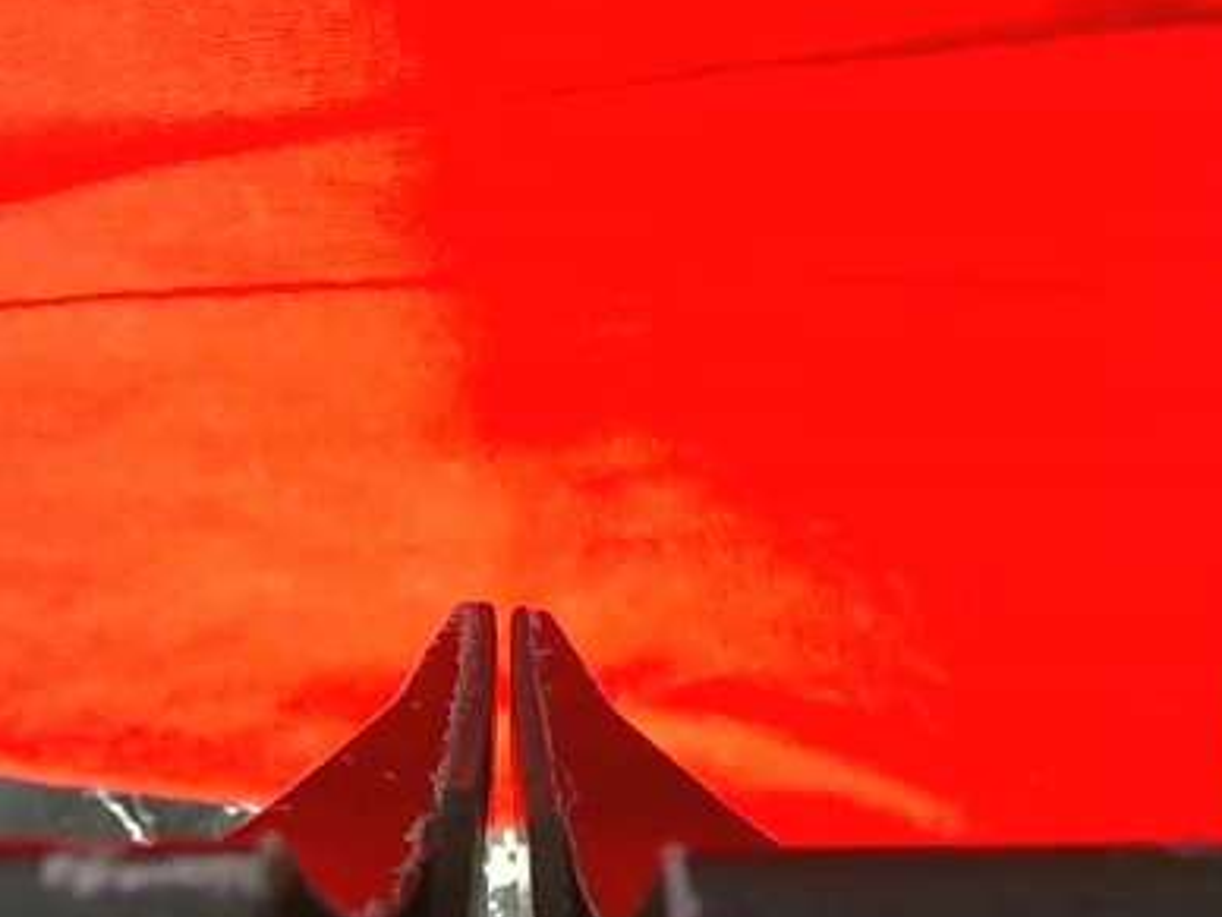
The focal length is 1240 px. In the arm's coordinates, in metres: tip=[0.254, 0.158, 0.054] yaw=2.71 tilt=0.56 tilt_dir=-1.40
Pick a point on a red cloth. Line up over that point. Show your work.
Red cloth: pixel (155, 203)
Where the gripper would land: (602, 488)
Offset right in the picture: about -0.070 m
Offset up in the picture: about 0.040 m
Picture right, in the arm's axes = (cos(yaw), sin(yaw)) = (cos(2.71), sin(2.71)) = (-0.908, 0.418)
Picture up, in the arm's axes = (-sin(yaw), cos(yaw)) = (-0.418, -0.908)
Move = offset right * picture right + offset up * picture up = -0.070 * (-0.908, 0.418) + 0.040 * (-0.418, -0.908) = (0.047, -0.066) m
Goal = tip + move = (0.254, 0.158) + (0.047, -0.066) = (0.301, 0.092) m
Distance to move = sqrt(0.047^2 + (-0.066)^2) = 0.081 m
Lined up before moving (within 0.02 m)? 0.081 >= 0.02, so no
